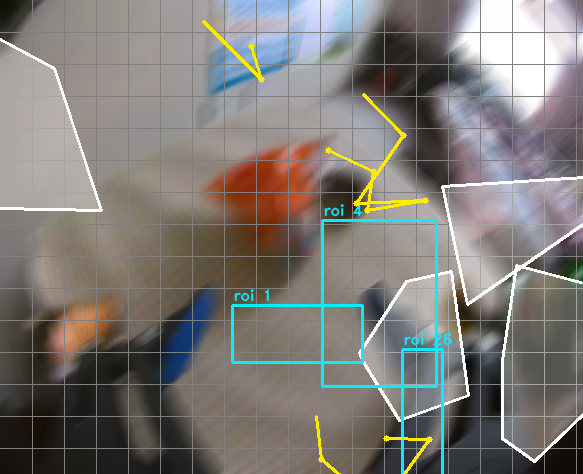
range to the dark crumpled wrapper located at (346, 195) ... 0.242 m
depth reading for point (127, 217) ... 0.200 m
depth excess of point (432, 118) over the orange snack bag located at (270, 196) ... 1.357 m
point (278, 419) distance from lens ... 0.135 m
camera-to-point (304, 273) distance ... 0.211 m
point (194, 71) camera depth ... 0.366 m
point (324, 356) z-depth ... 0.173 m
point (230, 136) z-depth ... 0.296 m
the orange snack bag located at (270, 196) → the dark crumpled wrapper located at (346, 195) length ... 0.097 m
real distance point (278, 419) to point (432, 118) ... 2.231 m
